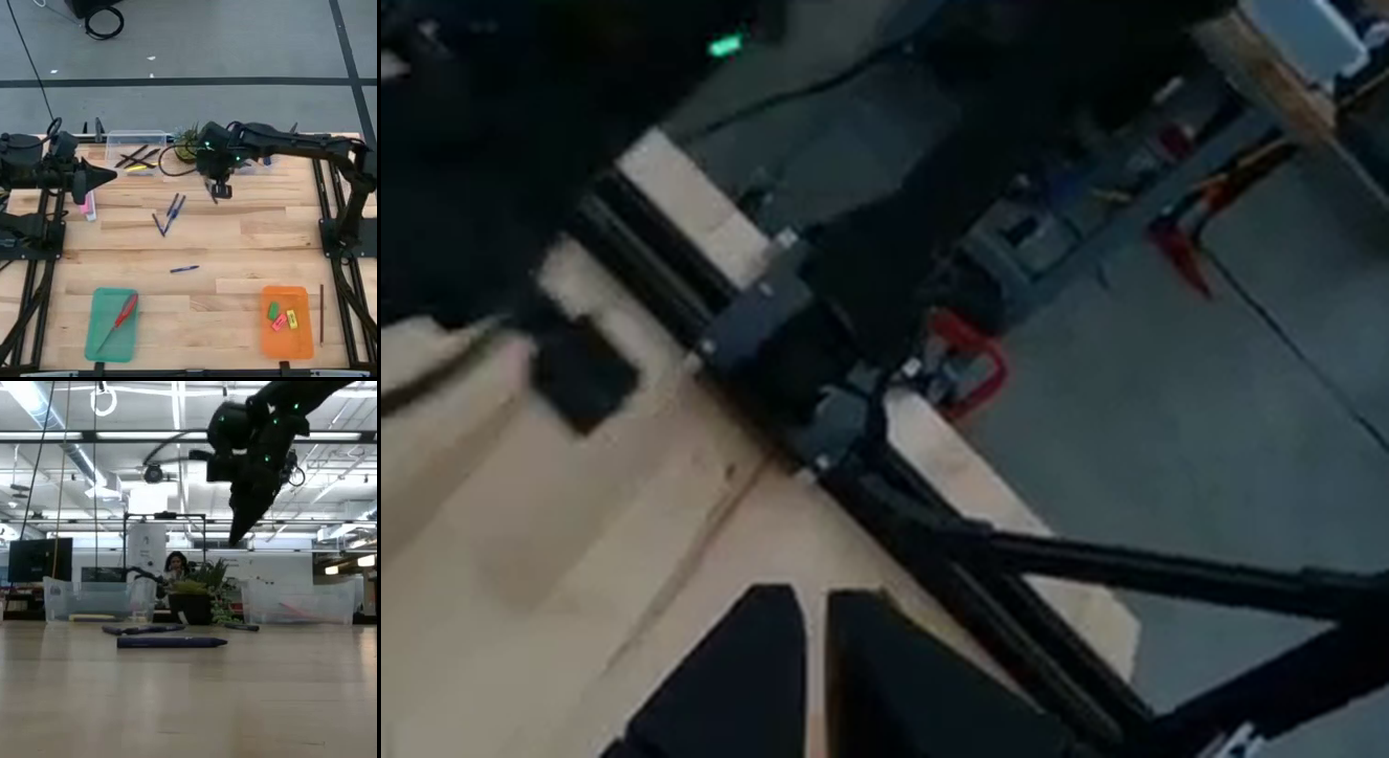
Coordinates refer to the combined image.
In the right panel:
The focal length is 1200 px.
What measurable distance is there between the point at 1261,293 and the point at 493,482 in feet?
15.92

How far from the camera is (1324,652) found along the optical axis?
0.77 metres

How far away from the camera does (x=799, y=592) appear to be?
740 mm

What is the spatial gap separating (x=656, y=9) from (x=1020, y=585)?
0.63 meters

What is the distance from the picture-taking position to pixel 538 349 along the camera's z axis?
15.05 inches

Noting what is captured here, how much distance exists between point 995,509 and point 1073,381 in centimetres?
254.2

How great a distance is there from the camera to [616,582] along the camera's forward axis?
63.6cm

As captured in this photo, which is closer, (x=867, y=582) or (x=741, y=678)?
(x=741, y=678)

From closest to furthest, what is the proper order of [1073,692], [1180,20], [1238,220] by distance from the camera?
[1180,20] → [1073,692] → [1238,220]

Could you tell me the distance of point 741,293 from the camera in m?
0.81

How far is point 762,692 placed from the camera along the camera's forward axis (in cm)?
8.0

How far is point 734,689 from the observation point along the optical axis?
0.08 m

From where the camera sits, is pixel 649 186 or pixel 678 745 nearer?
pixel 678 745

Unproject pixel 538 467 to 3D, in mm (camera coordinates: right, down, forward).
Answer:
(-194, 49, 644)

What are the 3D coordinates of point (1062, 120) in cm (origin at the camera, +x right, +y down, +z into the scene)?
(8.7, -13.1, 63.9)

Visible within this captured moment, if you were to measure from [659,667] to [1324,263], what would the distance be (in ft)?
19.06

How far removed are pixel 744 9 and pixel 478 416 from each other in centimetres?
36.6

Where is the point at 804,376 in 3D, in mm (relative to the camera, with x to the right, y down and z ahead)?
(-56, -2, 794)

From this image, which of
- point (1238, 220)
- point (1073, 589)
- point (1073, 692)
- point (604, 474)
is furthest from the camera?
point (1238, 220)

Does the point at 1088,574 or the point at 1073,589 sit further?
the point at 1073,589

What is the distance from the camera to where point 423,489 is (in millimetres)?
579

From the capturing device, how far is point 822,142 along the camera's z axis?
319.3cm

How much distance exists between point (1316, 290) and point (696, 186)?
5.15m
